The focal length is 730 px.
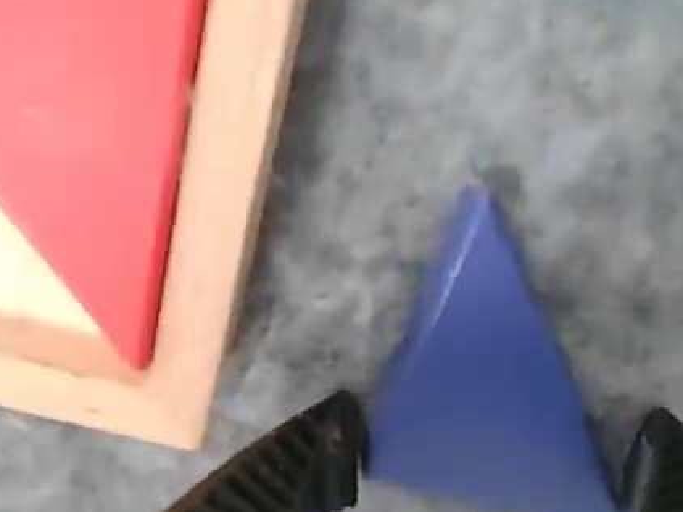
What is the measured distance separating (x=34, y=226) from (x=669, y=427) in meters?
0.09

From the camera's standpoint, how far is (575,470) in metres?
0.11

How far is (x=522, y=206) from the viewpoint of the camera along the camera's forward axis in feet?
0.33

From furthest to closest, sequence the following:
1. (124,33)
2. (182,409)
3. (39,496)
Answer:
(39,496) → (182,409) → (124,33)

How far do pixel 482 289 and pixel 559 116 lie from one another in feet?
0.08

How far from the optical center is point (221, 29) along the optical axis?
8.5cm

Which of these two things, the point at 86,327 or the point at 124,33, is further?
the point at 86,327

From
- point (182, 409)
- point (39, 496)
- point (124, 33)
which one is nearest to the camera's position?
point (124, 33)

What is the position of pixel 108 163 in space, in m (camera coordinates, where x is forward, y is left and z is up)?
(0.090, 0.028, 0.011)

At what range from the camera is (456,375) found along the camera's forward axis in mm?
102

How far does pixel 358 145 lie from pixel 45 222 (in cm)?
4.0

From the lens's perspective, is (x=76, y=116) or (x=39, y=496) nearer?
(x=76, y=116)

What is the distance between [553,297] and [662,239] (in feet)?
0.06

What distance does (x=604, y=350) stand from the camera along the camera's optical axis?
0.11 meters

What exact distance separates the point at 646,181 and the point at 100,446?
0.09 metres

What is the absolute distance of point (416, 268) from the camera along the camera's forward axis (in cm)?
10.5

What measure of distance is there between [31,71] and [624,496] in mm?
99

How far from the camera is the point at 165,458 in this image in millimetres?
121

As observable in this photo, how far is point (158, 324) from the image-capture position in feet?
0.33

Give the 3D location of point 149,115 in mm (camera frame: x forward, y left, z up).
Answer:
(87, 22, 16)

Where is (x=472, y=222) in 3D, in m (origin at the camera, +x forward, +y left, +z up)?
(0.093, -0.017, 0.004)

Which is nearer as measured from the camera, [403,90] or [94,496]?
[403,90]

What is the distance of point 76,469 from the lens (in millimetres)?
124
